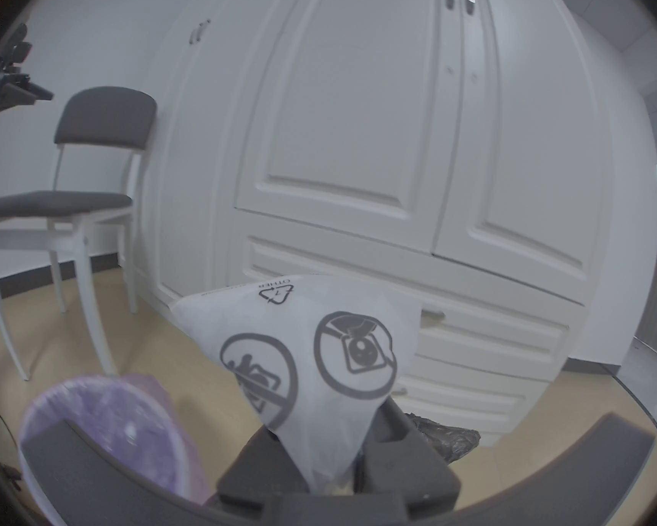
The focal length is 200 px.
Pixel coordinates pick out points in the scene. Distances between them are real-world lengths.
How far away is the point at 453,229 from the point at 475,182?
0.283 feet

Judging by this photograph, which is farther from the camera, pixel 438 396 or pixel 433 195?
pixel 438 396

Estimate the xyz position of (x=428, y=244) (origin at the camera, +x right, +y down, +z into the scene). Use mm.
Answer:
(162, -30, 297)

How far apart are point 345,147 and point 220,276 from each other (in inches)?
15.44

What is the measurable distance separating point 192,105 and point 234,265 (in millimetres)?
473

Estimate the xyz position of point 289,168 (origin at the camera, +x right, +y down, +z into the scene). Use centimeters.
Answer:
(-7.3, -17.6, 34.4)

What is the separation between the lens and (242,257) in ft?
1.340

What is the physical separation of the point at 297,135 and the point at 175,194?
395 millimetres

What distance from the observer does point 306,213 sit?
350 millimetres

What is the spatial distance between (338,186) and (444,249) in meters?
0.205

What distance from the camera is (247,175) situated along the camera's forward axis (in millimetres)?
373

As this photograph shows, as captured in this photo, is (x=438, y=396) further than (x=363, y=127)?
Yes

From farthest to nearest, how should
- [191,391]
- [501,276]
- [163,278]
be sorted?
1. [163,278]
2. [191,391]
3. [501,276]

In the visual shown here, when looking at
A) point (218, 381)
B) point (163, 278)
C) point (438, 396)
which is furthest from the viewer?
point (163, 278)

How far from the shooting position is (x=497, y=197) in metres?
0.249

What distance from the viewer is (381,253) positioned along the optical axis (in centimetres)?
32.1

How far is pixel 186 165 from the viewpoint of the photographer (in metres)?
0.425

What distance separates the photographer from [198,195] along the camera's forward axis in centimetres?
42.4

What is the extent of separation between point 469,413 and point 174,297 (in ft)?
2.830

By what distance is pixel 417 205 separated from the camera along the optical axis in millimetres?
292

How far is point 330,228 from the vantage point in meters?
0.341

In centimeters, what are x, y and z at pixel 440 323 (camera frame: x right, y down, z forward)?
(19.5, 10.5, 30.6)
